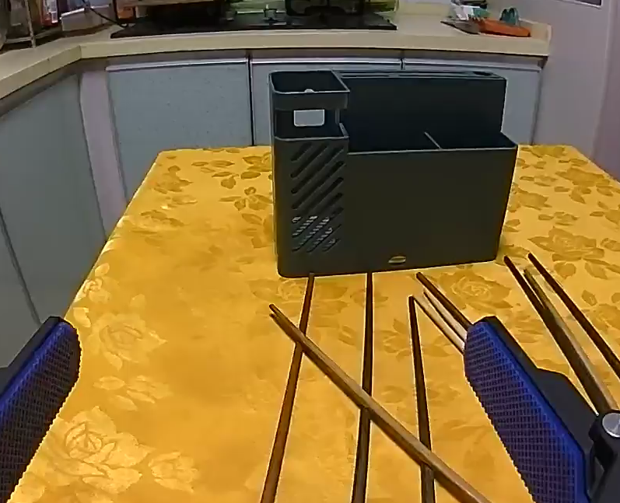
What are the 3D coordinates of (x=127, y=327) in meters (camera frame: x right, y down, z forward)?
(-0.142, 0.063, 0.358)

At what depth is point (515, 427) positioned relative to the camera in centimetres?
8.9

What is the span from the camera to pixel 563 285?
40.2 cm

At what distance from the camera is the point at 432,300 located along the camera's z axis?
15.34 inches

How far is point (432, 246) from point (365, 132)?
11.7 centimetres

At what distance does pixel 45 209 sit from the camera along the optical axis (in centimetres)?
95.0

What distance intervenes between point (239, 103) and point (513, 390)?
1.11 m

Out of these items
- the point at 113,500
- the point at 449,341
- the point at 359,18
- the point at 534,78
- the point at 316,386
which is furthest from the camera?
the point at 359,18

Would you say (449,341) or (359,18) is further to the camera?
(359,18)

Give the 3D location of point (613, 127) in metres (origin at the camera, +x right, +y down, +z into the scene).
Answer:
(0.670, -0.245, 0.872)

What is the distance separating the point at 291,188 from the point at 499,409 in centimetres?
29.6

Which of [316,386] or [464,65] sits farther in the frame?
[464,65]

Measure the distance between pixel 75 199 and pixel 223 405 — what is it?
99.3 centimetres

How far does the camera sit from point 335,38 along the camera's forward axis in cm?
103.3

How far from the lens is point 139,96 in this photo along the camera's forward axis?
1.09m

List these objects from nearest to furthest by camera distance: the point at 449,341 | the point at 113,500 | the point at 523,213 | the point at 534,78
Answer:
1. the point at 113,500
2. the point at 449,341
3. the point at 523,213
4. the point at 534,78

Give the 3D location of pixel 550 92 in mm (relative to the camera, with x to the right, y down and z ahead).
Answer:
(615, -379, 1054)

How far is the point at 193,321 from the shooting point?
37.0 centimetres

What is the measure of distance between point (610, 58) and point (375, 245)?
782mm

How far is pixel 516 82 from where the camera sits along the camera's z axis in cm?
108.9

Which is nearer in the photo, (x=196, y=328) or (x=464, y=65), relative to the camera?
(x=196, y=328)

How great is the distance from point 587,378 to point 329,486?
0.20 meters

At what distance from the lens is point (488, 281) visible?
0.41 meters
